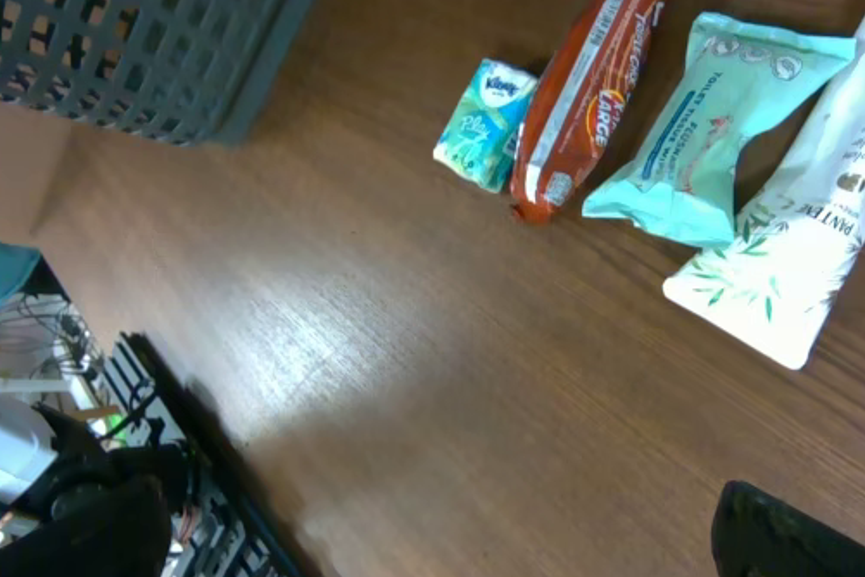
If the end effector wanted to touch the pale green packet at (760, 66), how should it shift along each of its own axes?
154 millimetres to the right, 64 millimetres up, 220 millimetres forward
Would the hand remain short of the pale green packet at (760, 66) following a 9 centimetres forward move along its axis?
Yes
